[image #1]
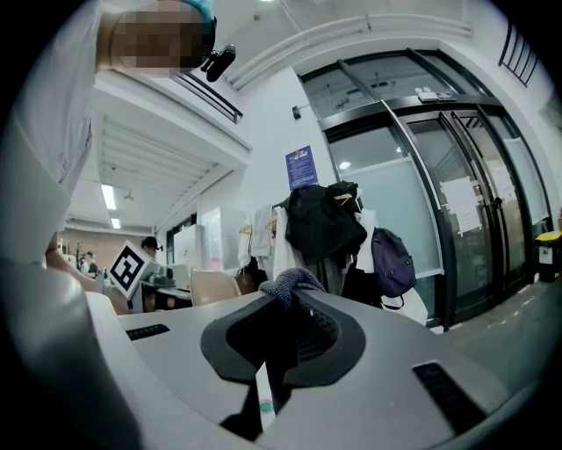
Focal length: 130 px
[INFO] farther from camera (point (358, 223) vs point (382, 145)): point (382, 145)
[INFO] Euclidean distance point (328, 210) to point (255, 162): 133.1 cm
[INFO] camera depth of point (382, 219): 116.1 cm
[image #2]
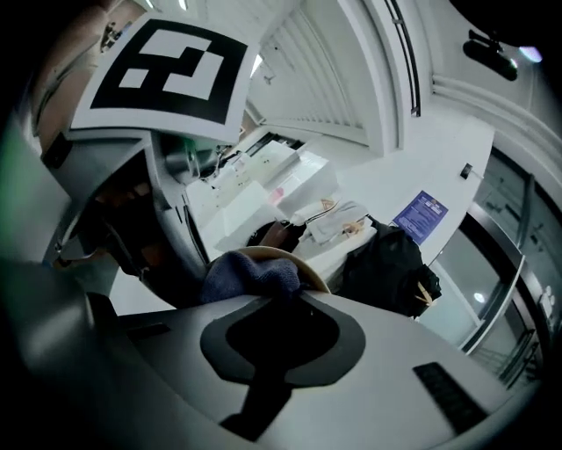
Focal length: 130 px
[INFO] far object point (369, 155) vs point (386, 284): point (369, 155)
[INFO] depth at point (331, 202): 95.0 cm
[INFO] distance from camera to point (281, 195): 119.9 cm
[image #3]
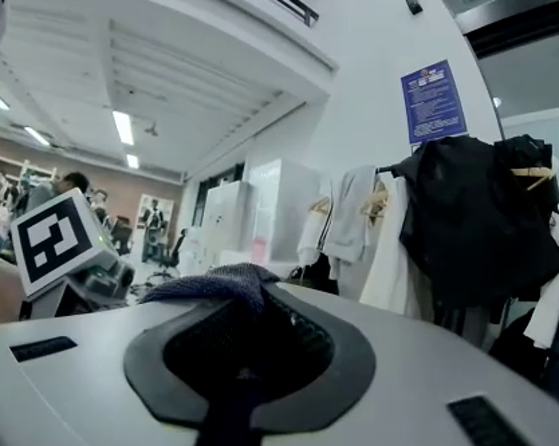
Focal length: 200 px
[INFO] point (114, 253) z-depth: 13.2 cm
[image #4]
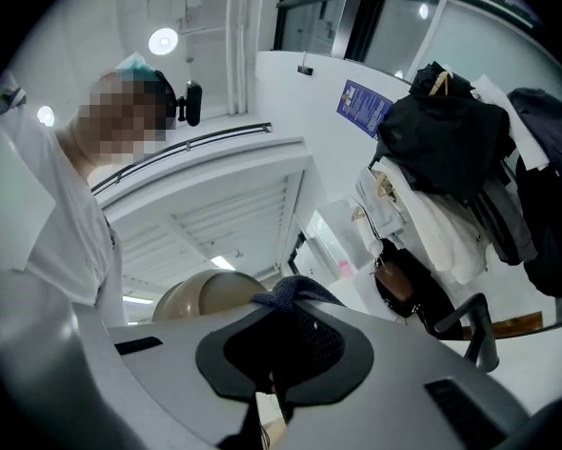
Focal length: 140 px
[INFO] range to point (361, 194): 86.3 cm
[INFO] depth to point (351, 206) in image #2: 90.2 cm
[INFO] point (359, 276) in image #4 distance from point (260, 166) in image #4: 140.8 cm
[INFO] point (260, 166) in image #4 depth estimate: 150.2 cm
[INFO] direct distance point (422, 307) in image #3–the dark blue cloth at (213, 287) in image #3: 88.6 cm
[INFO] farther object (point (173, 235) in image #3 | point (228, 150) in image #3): point (173, 235) in image #3
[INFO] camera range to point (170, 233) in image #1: 386.4 cm
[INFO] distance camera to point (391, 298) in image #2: 43.6 cm
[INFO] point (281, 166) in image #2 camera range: 142.2 cm
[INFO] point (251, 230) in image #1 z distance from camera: 110.3 cm
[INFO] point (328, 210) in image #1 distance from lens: 74.6 cm
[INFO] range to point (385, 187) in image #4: 63.6 cm
